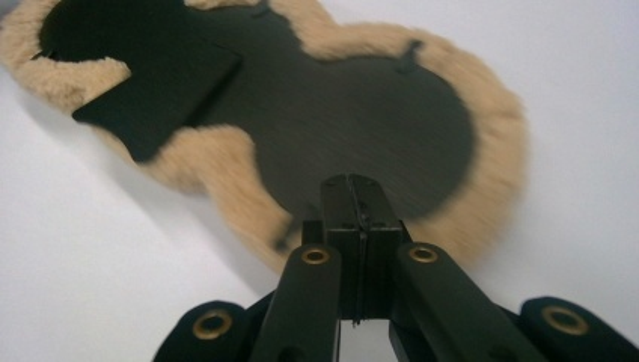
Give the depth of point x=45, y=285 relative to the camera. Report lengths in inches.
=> 6 inches
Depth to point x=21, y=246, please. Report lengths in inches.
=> 6 inches
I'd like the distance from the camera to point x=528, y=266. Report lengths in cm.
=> 14 centimetres
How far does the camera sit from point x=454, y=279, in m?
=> 0.06 metres
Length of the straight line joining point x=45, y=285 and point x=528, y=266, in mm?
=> 214 millimetres
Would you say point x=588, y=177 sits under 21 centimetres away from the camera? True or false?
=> true
